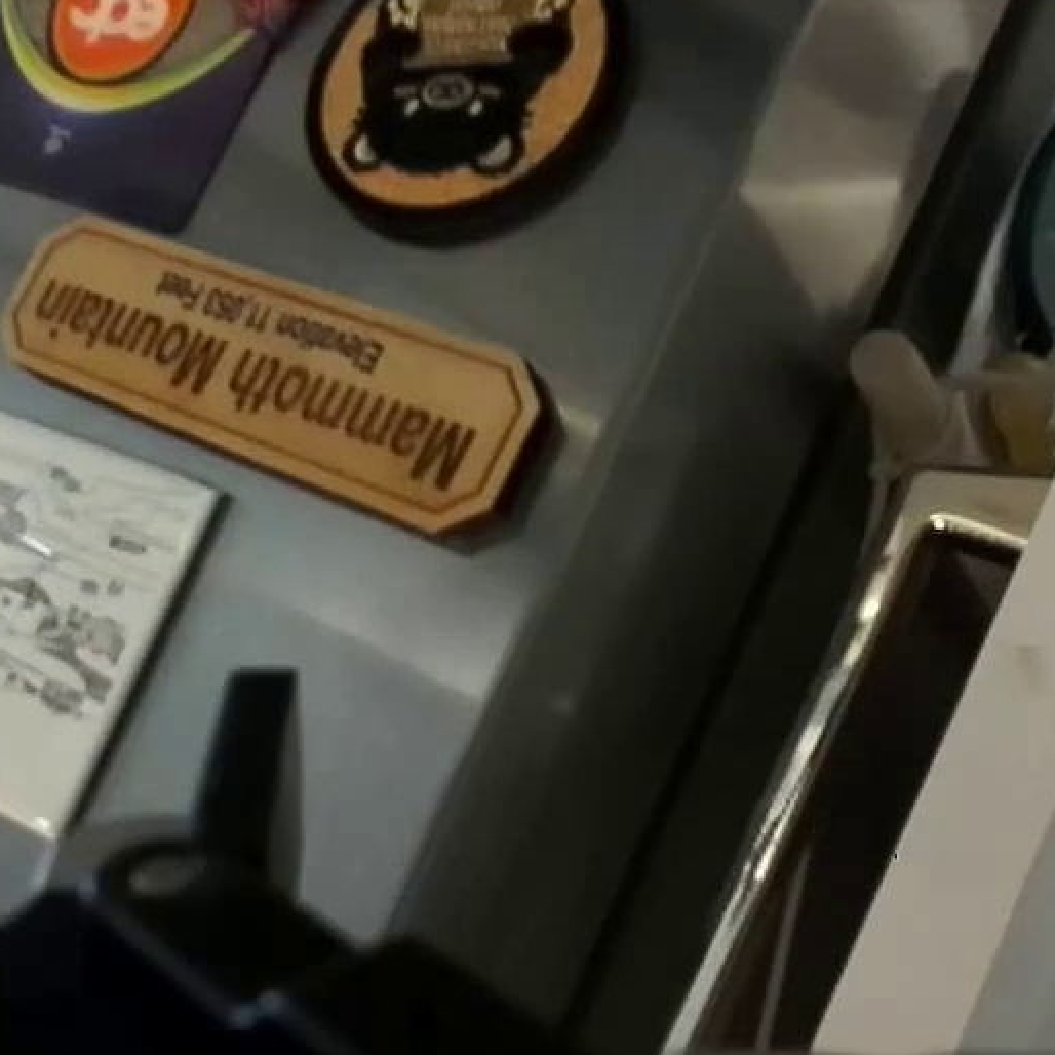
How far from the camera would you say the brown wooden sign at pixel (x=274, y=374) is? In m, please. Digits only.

0.25

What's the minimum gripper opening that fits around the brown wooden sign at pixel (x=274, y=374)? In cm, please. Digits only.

3

